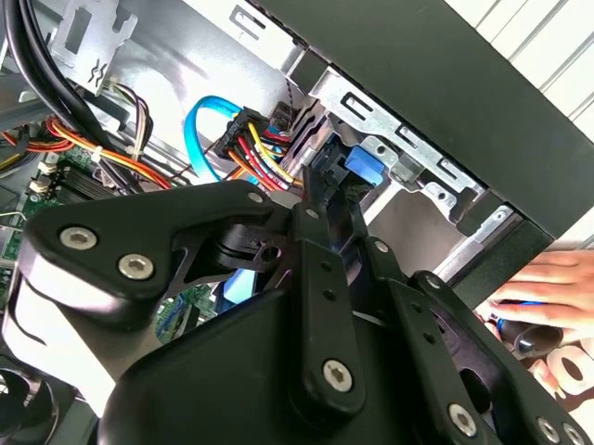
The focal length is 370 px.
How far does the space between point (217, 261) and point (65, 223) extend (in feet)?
0.16

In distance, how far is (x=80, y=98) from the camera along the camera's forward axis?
0.20 meters

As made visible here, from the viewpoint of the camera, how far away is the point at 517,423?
79 mm

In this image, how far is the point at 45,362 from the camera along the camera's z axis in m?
0.07

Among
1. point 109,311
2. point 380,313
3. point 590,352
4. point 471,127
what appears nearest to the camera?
point 109,311

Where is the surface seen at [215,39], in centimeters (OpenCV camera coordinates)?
(-6.0, -13.6, 27.4)

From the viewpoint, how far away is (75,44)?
22.0cm

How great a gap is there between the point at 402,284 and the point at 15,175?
350 millimetres

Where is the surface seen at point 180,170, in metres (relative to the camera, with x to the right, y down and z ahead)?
(-0.101, -0.044, 0.321)

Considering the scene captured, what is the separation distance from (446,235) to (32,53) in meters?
0.21

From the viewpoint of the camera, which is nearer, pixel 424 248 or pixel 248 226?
pixel 248 226

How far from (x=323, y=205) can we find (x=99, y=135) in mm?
155

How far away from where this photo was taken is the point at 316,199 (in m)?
0.13

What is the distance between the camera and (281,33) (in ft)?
0.40

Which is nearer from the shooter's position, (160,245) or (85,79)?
(160,245)

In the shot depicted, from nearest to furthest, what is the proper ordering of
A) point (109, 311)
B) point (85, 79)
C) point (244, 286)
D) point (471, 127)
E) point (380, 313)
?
1. point (109, 311)
2. point (380, 313)
3. point (471, 127)
4. point (244, 286)
5. point (85, 79)

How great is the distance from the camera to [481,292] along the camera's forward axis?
16.7 centimetres

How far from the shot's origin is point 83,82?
0.23 meters

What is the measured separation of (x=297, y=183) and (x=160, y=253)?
0.09 m

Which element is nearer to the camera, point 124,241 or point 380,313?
point 124,241

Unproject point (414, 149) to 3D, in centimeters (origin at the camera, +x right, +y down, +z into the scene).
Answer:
(4.6, -2.7, 14.1)

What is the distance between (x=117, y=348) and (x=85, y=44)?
224 millimetres

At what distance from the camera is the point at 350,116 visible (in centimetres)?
13.5
